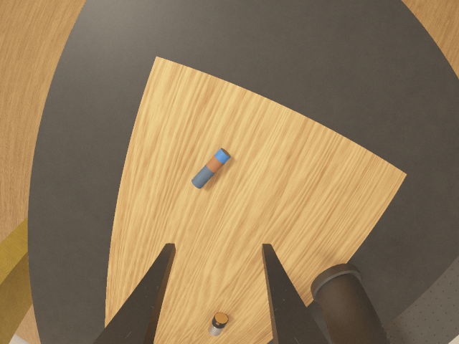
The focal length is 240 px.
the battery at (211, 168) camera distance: 9.8 inches
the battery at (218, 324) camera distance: 13.7 inches
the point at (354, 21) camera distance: 7.9 inches
